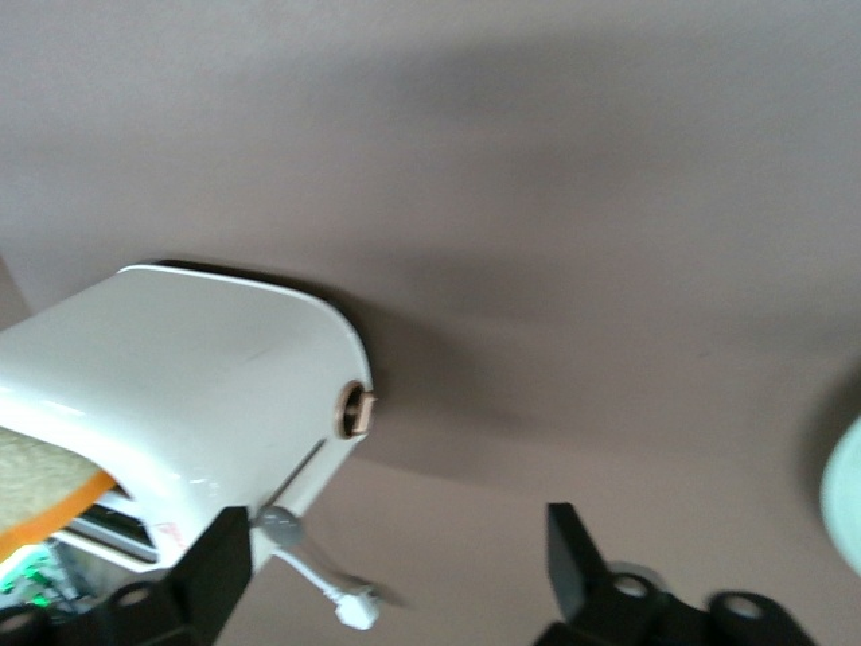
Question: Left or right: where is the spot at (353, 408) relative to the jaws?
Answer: Left.

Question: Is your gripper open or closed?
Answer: Your gripper is open, with a wide gap between its two fingers.

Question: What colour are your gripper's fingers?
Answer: Your gripper's fingers are black.

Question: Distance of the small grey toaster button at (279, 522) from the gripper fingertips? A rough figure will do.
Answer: 13 centimetres.

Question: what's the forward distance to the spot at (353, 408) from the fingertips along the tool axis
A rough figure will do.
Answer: 18 centimetres.

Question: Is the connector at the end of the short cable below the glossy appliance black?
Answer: No, the connector at the end of that cable is white.

